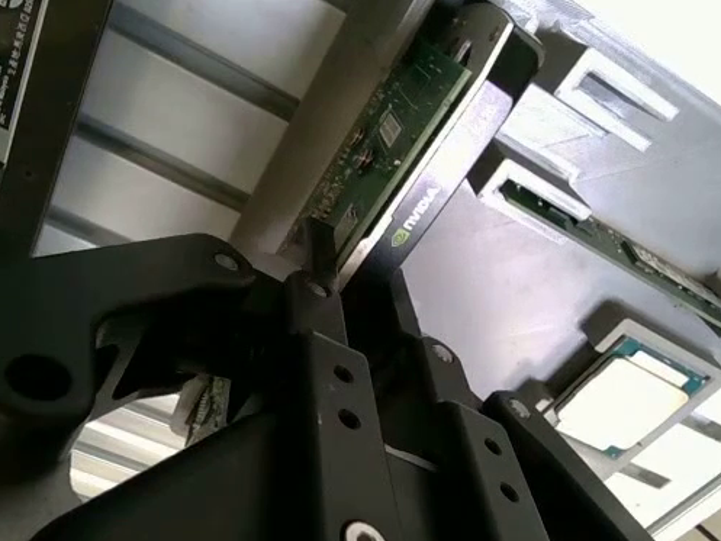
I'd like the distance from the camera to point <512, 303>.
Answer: About 0.230 metres from the camera.
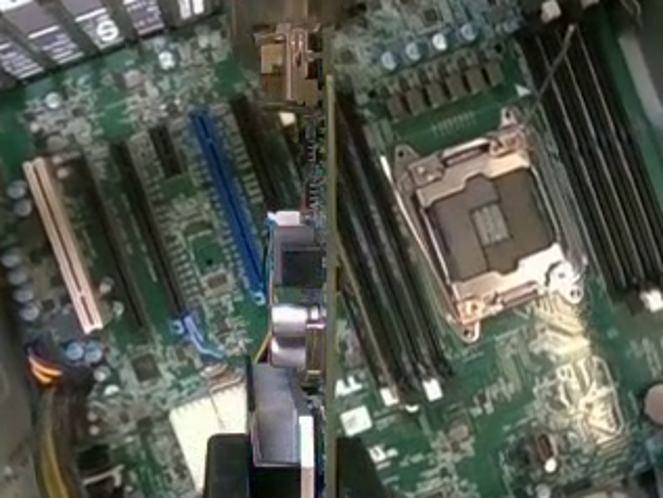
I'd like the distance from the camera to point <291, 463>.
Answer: About 0.145 metres from the camera.
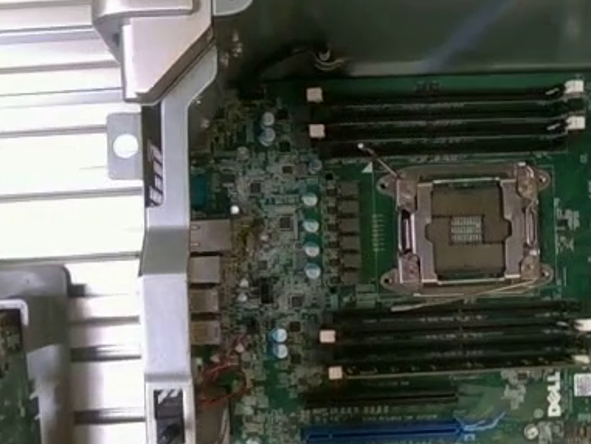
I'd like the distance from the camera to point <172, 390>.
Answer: About 0.202 metres from the camera.
